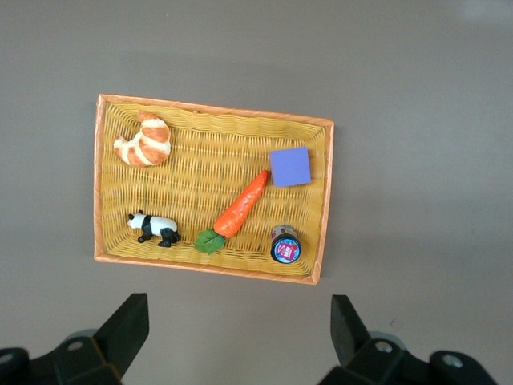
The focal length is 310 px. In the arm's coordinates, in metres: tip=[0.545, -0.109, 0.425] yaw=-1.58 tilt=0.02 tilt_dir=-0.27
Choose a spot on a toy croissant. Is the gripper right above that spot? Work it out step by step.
Toy croissant: at (148, 148)
Going straight down, the gripper lands at: (253, 213)
Offset right in the image ≈ -0.173 m
Offset up in the image ≈ 0.120 m
Image right, in the arm's axes = (cos(yaw), sin(yaw)) = (cos(-1.58), sin(-1.58)) = (-0.009, -1.000)
Image up, in the arm's axes = (-sin(yaw), cos(yaw)) = (1.000, -0.009)
Move = offset right × image right + offset up × image up = -0.173 × (-0.009, -1.000) + 0.120 × (1.000, -0.009) = (0.122, 0.172) m
Target = tip + move = (0.545, -0.109) + (0.122, 0.172) = (0.667, 0.063) m
Length of the move = √(0.122² + 0.172²) = 0.211 m
Lined up (within 0.02 m)? 0.211 ≥ 0.02, so no
